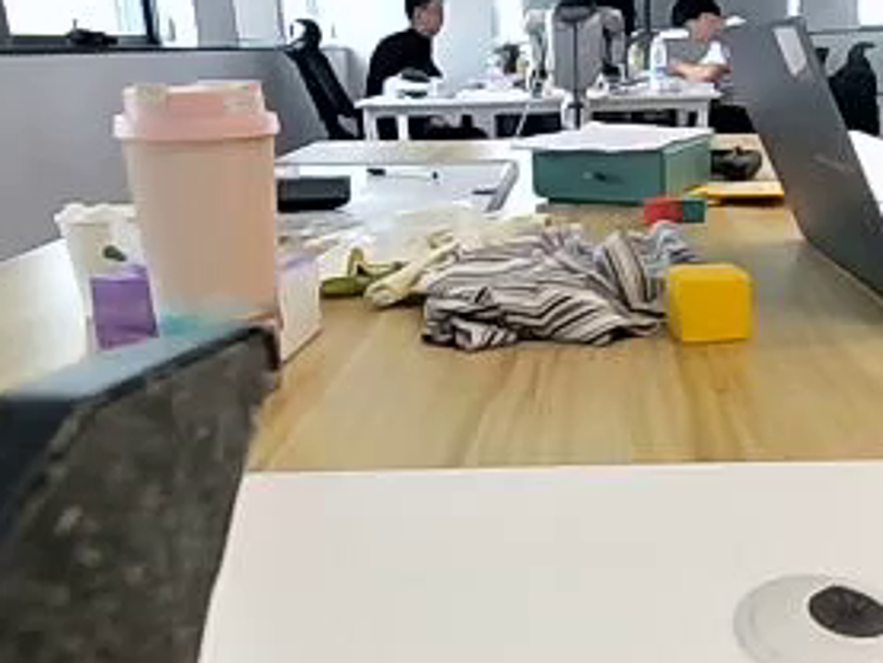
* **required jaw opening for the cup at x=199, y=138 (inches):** 2.7
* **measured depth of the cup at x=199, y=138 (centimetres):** 50.1
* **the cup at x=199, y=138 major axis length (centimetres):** 11.3
